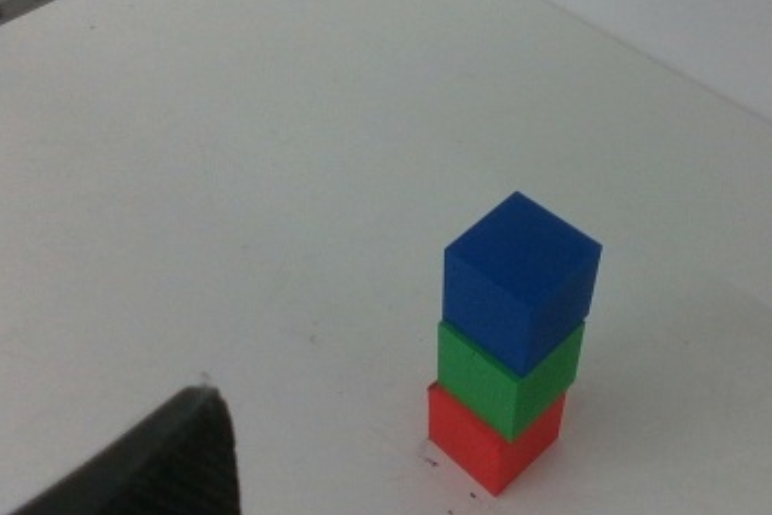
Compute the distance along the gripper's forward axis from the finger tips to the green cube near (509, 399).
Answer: 294 millimeters.
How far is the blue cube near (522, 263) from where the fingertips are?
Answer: Looks like 305 millimeters.
